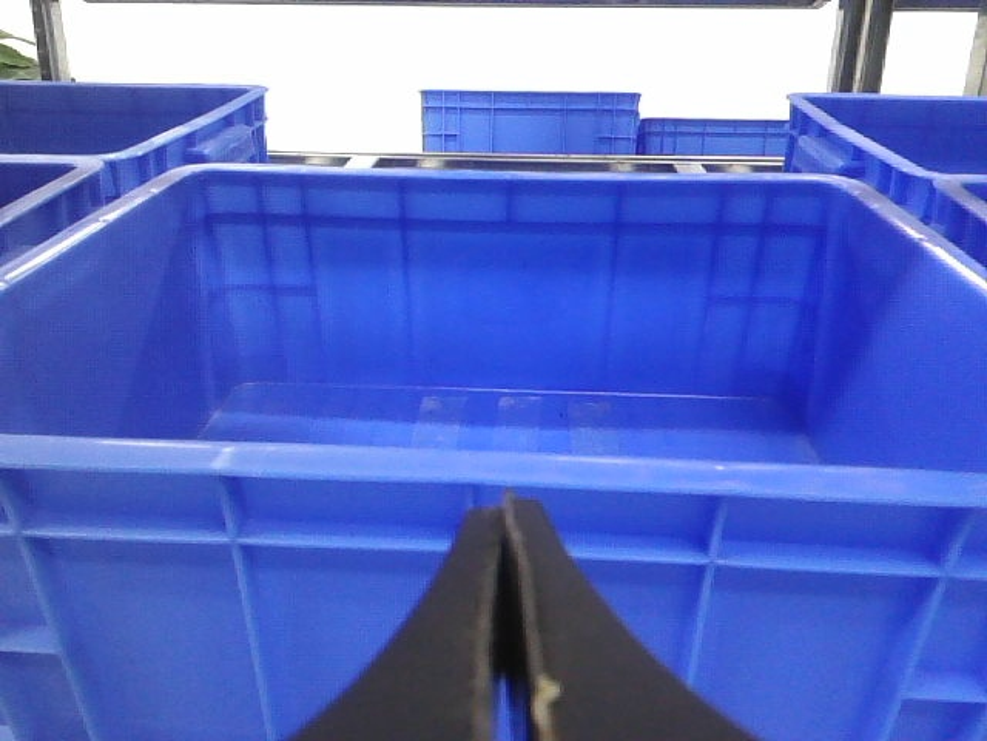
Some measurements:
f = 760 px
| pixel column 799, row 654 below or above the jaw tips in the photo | below |
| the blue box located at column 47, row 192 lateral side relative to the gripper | left |
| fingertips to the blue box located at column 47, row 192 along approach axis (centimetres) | 34.5 |
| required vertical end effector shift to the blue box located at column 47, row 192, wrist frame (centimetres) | 0.3 up |
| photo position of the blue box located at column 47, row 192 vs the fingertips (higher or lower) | higher |
